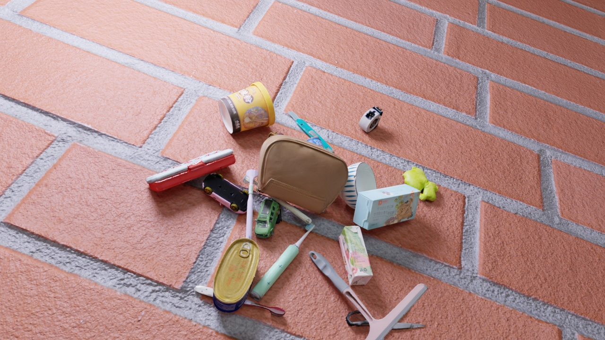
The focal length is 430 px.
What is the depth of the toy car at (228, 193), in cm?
99.2
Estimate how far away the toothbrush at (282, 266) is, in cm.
93.3
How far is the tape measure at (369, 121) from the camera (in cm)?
122.6
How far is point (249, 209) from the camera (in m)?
0.959
